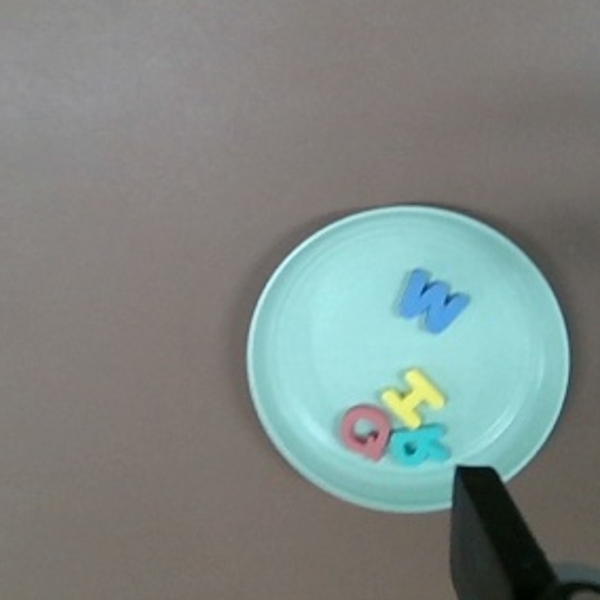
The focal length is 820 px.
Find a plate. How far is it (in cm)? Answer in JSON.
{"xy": [406, 309], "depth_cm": 52.9}
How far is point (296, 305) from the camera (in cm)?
53.8
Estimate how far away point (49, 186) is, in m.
0.548
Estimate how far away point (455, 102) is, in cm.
51.5
